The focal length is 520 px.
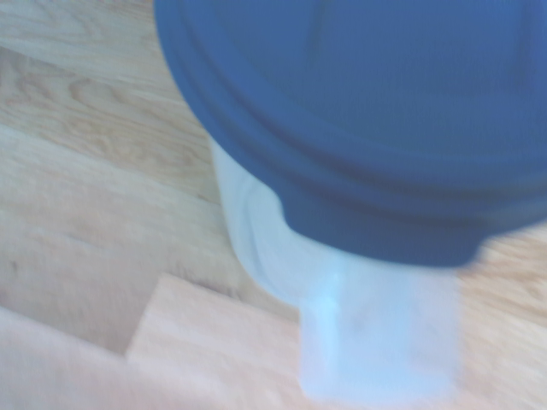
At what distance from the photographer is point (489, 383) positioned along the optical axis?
0.293 m

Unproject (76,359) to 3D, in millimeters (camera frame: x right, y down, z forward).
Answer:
(-109, 87, 287)

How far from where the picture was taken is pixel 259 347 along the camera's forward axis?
29.4cm

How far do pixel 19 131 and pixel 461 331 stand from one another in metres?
0.296

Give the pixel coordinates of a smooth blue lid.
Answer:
(359, 110)

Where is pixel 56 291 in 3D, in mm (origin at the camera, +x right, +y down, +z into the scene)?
(-125, 53, 300)

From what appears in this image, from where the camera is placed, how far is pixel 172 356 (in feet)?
0.953

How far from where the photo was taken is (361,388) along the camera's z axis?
287 millimetres

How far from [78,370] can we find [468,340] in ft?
0.720

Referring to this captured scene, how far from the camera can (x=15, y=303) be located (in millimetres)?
296

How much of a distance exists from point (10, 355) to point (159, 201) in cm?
11.7

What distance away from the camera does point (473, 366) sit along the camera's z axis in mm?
296

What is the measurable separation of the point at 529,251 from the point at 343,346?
5.13 inches

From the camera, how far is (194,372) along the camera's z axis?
0.945ft

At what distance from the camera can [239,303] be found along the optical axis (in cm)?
30.2
